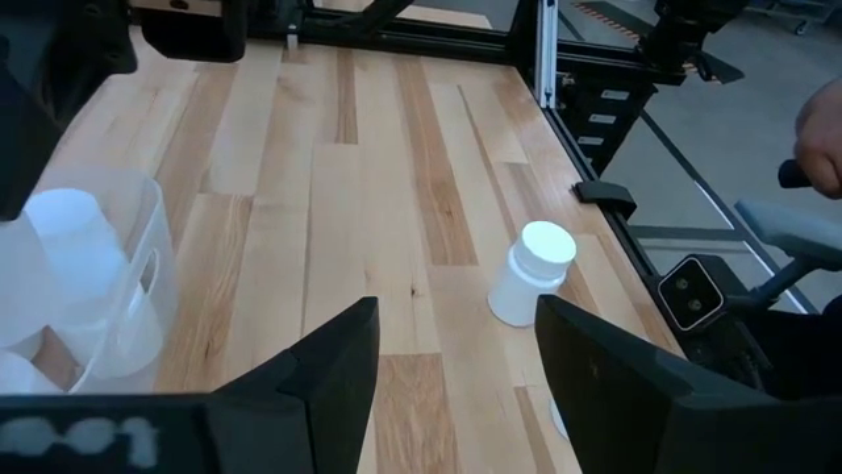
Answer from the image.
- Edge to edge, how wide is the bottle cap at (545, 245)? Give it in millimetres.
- Best guess: 33 mm.
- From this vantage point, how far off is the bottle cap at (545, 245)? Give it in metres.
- I'd say 0.26 m.
